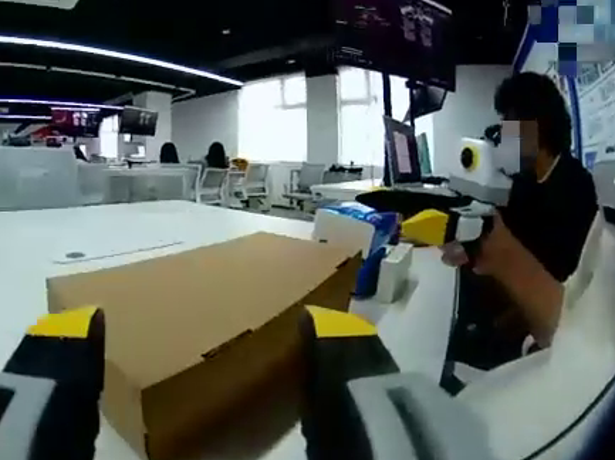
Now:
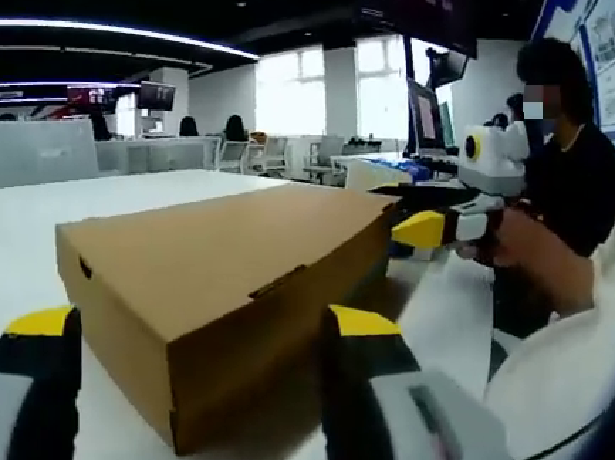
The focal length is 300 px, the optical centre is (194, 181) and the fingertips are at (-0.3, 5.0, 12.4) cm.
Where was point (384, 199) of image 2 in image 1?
[341, 253]
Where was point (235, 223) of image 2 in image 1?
[209, 274]
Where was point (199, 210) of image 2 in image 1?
[177, 261]
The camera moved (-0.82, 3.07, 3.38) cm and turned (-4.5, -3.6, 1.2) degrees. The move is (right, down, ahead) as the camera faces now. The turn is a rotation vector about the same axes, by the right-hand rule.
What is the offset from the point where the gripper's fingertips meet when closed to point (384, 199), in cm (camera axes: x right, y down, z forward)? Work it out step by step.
In image 1: (341, 253)
Lens distortion: too large to triangulate
Estimated depth ≈ 25.7 cm
Right of the camera ≈ 19.0 cm
Down from the camera ≈ 1.8 cm
From the fingertips = (right, down, depth) - fingertips = (19.0, 1.8, 25.7) - (-0.3, 5.0, 12.4) = (19.3, -3.2, 13.3) cm
Would closing now pinch that exact spot? no
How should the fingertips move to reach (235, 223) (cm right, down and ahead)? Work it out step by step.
In image 1: (209, 274)
Lens distortion: too large to triangulate
Estimated depth ≈ 20.5 cm
Right of the camera = (x - centre x) × depth / focal length = (235 - 194) × 20.5 / 300 = 2.8 cm
Down from the camera = (y - centre y) × depth / focal length = (223 - 181) × 20.5 / 300 = 2.9 cm
From the fingertips = (right, down, depth) - fingertips = (2.8, 2.9, 20.5) - (-0.3, 5.0, 12.4) = (3.1, -2.1, 8.1) cm
Would closing now pinch that exact spot? no
